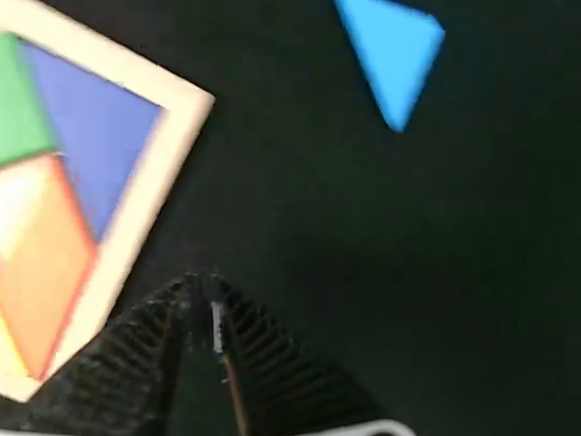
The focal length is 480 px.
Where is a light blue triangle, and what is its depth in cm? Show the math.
Location: (391, 44)
Opposite edges: (360, 61), (441, 26)
Size in pixels = sqrt((441 - 360)^2 + (61 - 26)^2) = 88 px
True size ≈ 2.9 cm
Depth = focal length * true size / size in pixels = 480 * 2.9 / 88 = 15.8 cm
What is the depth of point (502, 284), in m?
0.18
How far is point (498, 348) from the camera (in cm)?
18.3
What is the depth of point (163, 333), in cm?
10.6
